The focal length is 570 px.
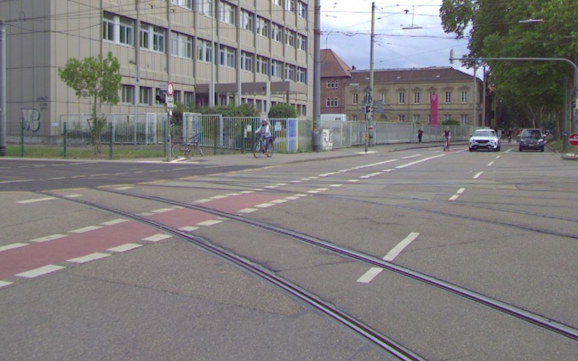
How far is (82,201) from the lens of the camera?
36.3 ft

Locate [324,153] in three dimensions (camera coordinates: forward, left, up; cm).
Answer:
(3132, -184, 143)

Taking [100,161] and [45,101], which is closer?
[100,161]

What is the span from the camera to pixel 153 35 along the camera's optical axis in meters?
48.2

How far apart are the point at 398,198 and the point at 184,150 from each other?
18.1m

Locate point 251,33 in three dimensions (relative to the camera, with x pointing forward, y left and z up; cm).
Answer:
(6623, 448, 1674)

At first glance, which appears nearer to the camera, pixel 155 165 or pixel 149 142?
pixel 155 165

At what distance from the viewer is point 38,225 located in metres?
8.39

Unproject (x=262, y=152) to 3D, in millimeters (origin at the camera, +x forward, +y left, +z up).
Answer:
(30400, 1466, 1455)

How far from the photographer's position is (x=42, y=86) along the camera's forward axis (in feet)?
122

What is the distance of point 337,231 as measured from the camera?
8.33 meters

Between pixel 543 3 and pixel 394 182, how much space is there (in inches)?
1376

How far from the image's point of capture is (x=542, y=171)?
801 inches

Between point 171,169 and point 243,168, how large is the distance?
8.34 feet

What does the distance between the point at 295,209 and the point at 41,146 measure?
24.3 metres

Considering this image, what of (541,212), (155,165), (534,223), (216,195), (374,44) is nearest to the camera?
(534,223)

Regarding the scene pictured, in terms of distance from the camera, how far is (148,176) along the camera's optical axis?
1655 centimetres

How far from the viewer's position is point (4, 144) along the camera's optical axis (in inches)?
1229

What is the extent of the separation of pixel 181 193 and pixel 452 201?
5638 mm

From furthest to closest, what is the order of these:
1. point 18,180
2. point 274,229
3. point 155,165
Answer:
1. point 155,165
2. point 18,180
3. point 274,229

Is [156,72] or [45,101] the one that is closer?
[45,101]

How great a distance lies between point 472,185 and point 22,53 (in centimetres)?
3342

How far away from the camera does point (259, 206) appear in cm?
1051
